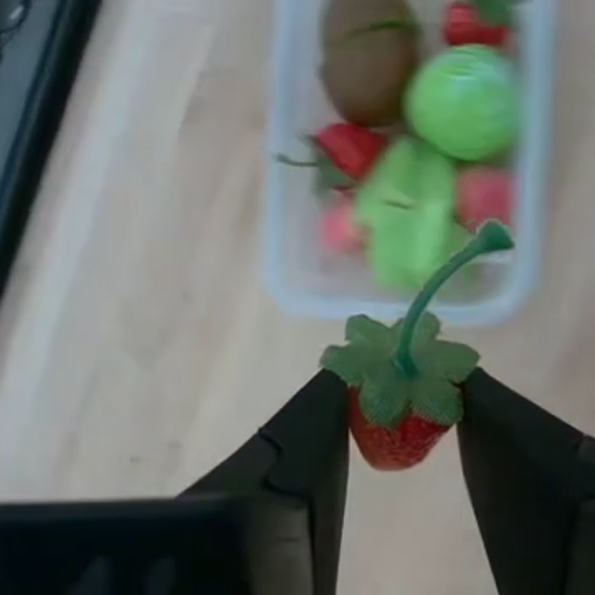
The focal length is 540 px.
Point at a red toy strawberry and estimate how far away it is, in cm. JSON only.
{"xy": [347, 147], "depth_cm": 25.0}
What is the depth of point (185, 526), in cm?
3.4
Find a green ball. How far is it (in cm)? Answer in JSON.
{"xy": [461, 99], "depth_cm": 21.9}
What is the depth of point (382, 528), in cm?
27.0
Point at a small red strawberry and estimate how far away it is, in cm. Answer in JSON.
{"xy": [468, 30], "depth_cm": 23.6}
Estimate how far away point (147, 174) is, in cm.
35.2
